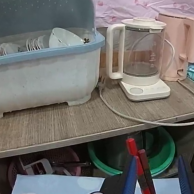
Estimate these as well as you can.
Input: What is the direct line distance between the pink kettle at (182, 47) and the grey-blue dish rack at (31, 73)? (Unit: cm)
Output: About 49.0 cm.
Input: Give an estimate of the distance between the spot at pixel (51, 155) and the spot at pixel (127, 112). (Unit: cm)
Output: About 38.6 cm.
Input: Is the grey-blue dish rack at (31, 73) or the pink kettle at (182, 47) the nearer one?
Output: The grey-blue dish rack.
